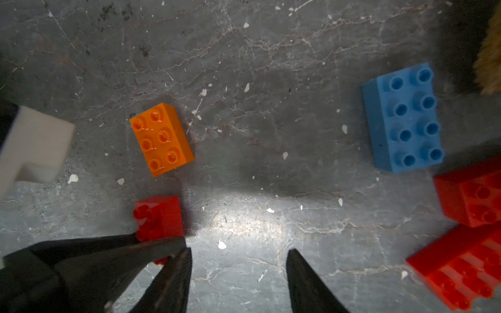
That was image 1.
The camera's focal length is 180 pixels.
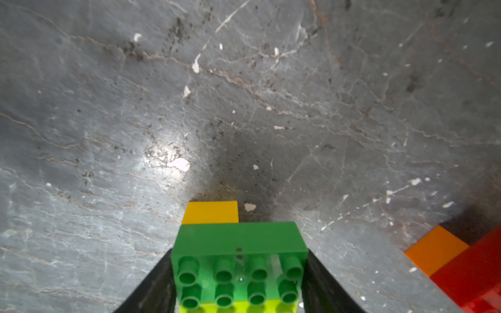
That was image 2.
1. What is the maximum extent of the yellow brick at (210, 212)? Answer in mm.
It comes to about 31 mm.
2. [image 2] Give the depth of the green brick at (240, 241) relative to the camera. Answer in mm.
95 mm, roughly.
